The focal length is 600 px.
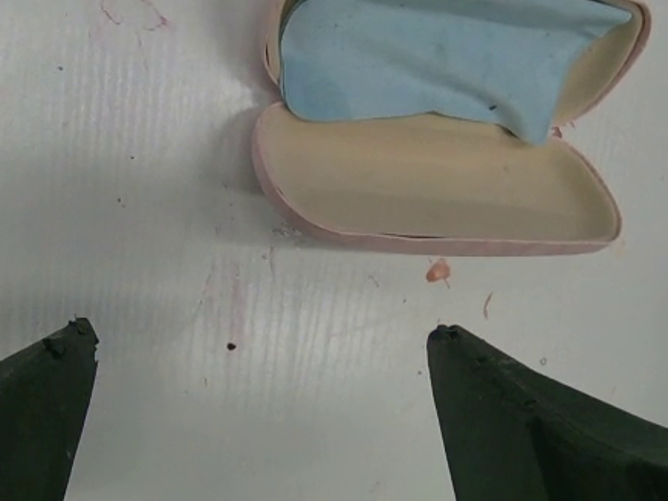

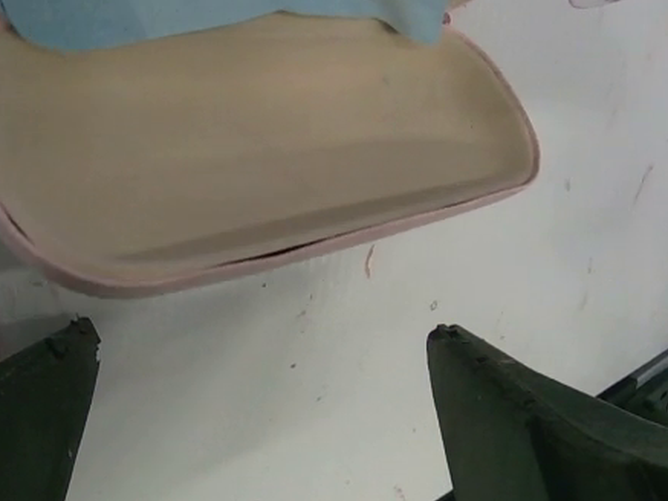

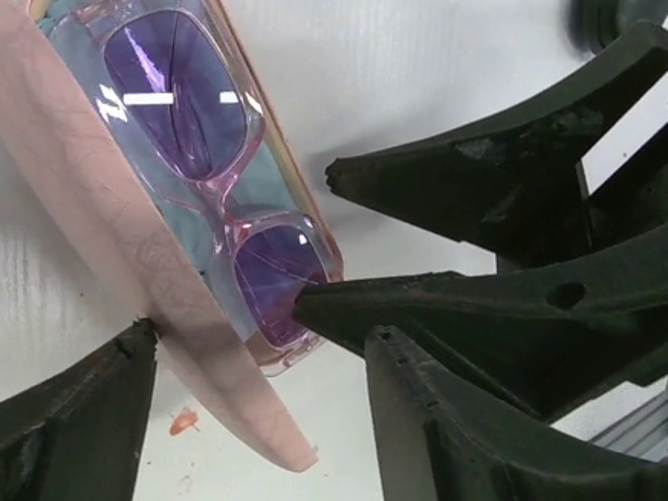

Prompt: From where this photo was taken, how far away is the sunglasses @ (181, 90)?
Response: 17.4cm

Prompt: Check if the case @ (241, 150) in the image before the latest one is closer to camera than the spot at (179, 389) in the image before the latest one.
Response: yes

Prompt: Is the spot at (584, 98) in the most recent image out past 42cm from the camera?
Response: no

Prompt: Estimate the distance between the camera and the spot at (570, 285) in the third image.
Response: 15.7cm

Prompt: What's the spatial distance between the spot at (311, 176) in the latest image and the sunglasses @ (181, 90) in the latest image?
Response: 8.9cm

